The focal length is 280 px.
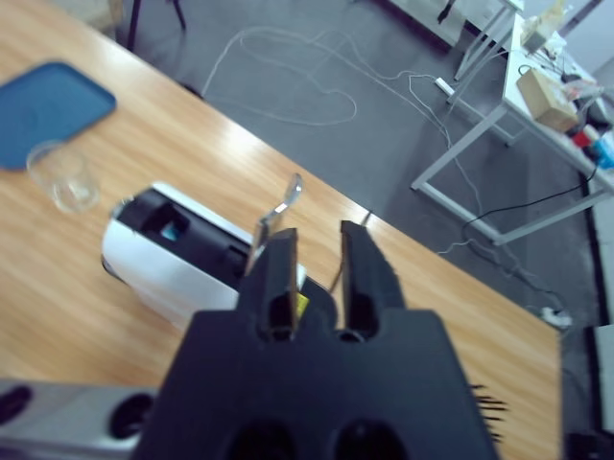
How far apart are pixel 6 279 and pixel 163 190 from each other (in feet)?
1.012

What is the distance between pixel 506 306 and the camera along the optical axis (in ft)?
2.336

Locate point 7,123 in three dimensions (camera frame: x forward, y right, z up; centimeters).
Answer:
(47.3, -53.8, 21.1)

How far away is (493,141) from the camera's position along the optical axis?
8.515 feet

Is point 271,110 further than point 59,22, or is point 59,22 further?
point 271,110

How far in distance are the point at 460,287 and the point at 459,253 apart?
1283 millimetres

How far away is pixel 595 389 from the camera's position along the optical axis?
1.741 metres

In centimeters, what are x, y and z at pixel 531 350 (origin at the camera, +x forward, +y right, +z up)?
(67.7, 51.8, -25.7)

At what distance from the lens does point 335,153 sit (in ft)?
5.923

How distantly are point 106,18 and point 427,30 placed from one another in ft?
9.918

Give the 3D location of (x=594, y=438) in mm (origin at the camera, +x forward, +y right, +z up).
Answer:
(1502, 1567, -1096)

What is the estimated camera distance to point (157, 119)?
0.585 m

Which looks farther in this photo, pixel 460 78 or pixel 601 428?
pixel 460 78

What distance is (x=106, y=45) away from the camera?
0.612 meters

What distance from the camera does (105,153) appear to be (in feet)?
1.697

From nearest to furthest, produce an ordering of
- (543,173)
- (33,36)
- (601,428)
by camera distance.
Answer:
(33,36) → (601,428) → (543,173)

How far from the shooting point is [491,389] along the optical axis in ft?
1.942

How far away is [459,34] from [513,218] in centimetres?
228.4

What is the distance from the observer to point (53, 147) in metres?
0.414

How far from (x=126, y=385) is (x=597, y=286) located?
310.9 centimetres

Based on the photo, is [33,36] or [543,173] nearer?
[33,36]

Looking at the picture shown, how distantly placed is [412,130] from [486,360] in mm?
1992

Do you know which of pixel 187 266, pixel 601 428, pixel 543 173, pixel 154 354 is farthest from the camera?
pixel 543 173
